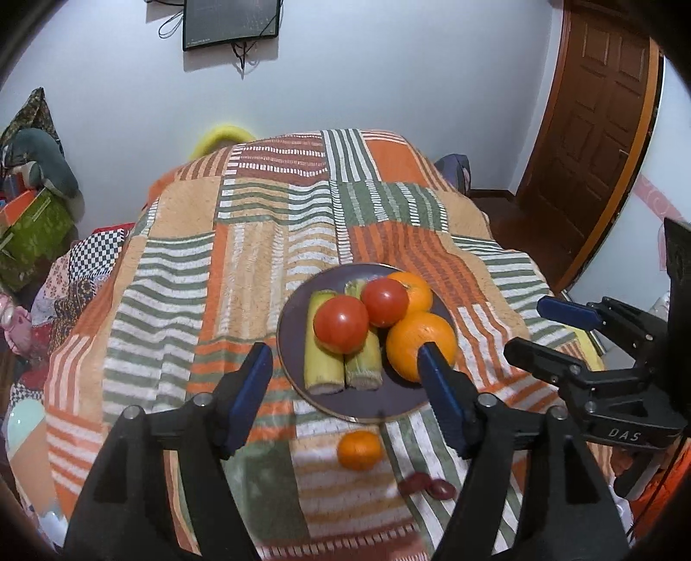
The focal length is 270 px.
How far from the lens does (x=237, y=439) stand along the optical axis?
0.234 feet

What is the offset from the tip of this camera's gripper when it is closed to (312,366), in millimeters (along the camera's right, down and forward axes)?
(-30, 43, 94)

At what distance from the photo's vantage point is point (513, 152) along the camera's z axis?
5.276 feet

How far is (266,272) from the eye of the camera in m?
0.34

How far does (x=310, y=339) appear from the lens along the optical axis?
0.808 ft

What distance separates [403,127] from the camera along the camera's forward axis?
1.27 m

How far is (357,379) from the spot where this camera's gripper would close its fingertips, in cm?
11.3

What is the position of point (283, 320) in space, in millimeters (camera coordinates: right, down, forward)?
(-69, 46, 277)

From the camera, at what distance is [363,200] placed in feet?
1.47

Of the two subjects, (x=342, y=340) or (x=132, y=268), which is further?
(x=132, y=268)

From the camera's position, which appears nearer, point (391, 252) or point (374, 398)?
point (374, 398)

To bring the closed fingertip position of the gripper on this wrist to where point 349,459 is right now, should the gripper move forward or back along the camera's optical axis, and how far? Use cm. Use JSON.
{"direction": "forward", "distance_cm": 4.3}

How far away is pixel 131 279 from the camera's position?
273mm

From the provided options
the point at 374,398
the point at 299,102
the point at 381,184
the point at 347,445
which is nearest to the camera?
the point at 347,445

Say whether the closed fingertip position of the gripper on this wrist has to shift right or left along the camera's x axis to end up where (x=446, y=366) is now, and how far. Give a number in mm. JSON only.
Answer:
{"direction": "right", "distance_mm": 41}

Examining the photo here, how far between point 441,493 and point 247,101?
134.0cm

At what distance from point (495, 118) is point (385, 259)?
5.623 feet

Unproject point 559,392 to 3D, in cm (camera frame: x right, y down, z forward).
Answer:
(11.7, 6.3, 10.0)

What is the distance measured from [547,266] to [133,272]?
198.1 centimetres

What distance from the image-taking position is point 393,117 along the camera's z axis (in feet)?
3.96

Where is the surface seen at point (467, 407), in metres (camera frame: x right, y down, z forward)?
(0.041, 0.044, 0.075)

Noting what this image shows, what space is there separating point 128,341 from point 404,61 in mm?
1477

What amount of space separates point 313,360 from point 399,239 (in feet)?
0.82

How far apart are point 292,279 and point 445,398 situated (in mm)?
265

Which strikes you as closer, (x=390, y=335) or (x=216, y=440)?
(x=216, y=440)

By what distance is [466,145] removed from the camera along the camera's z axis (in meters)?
1.46

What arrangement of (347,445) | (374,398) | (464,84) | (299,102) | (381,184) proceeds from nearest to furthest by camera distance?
(347,445) < (374,398) < (381,184) < (299,102) < (464,84)
